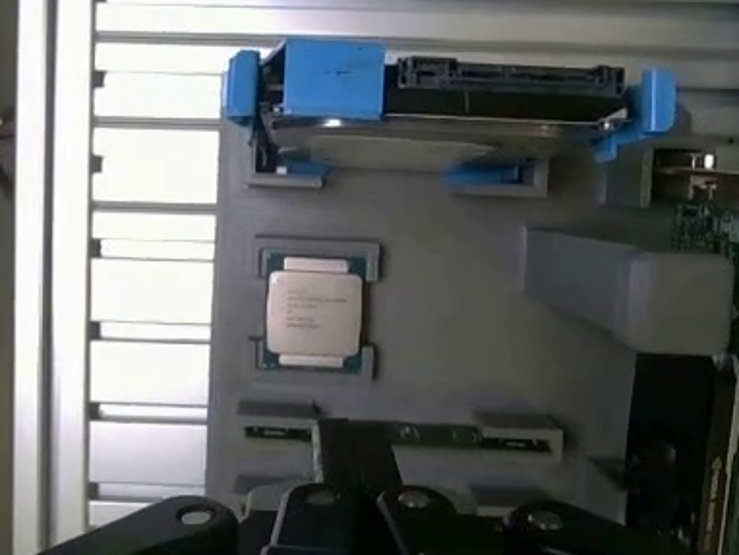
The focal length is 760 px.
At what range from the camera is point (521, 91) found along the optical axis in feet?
0.67

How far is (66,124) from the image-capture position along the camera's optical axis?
346mm

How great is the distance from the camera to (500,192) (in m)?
0.33

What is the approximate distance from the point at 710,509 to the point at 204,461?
0.707 ft

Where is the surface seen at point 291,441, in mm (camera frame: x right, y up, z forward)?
(-34, -71, 332)

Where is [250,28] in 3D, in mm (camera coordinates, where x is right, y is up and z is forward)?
(-56, 117, 348)

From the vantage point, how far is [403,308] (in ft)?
1.18

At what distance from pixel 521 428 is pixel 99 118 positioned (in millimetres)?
241

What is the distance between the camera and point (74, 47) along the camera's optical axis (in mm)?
341

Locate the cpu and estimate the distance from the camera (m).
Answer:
(310,310), 0.341 m

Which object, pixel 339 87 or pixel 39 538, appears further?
pixel 39 538

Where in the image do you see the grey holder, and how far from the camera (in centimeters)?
[442,379], 36.4 centimeters

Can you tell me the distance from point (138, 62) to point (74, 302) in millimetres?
119

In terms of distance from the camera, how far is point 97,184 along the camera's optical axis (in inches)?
13.79

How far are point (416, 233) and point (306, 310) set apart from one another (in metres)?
0.06

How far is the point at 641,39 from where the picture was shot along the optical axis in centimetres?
36.3

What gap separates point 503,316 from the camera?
0.36m

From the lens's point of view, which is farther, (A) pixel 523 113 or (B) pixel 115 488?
(B) pixel 115 488

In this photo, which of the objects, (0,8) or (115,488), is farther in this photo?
(0,8)
